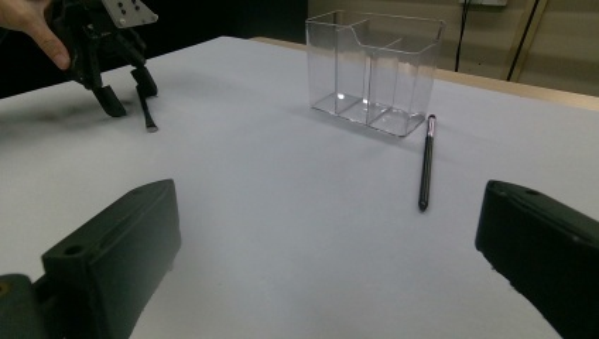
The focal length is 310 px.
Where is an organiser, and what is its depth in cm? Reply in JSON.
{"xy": [370, 72], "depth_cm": 29.4}
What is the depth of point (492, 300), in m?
0.17
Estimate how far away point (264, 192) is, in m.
0.26
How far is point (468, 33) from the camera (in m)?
1.30
